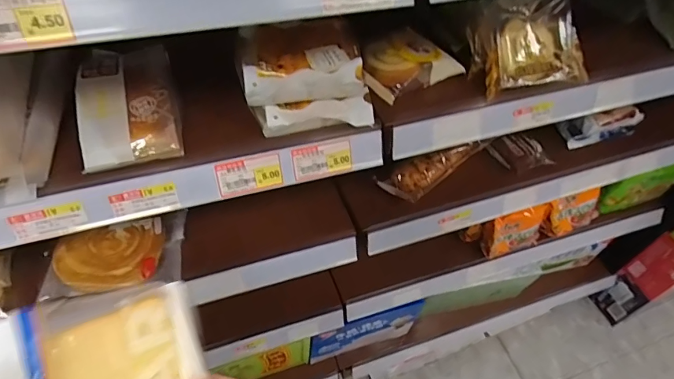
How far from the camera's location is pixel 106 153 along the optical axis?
407mm

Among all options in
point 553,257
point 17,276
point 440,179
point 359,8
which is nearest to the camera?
point 359,8

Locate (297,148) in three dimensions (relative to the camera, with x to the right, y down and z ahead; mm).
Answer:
(-43, -45, 479)

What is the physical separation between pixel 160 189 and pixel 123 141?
0.061 meters

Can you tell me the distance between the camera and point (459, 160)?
75.9 centimetres

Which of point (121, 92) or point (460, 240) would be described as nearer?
point (121, 92)

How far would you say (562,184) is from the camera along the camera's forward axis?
0.775m

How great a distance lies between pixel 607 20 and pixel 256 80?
60.4 centimetres

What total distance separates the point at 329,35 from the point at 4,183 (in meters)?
0.347

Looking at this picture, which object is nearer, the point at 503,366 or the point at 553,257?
the point at 553,257

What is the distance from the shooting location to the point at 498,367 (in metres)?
1.356

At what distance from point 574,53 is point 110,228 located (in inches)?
26.81

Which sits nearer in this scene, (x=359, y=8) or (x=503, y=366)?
(x=359, y=8)

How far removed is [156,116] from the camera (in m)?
0.430

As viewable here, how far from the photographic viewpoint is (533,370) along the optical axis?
140.2cm

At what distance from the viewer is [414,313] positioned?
110.7 cm

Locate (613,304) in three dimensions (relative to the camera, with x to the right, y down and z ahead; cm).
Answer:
(92.5, 38.6, 146.1)

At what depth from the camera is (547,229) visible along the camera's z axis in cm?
102.5

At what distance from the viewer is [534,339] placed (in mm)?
1458

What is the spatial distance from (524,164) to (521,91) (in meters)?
0.260

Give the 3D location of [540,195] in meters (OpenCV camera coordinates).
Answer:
(0.359, 0.011, 0.770)

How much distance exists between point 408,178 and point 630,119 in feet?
1.403

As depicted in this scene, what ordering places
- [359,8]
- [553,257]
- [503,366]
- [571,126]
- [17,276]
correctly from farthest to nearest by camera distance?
1. [503,366]
2. [553,257]
3. [571,126]
4. [17,276]
5. [359,8]
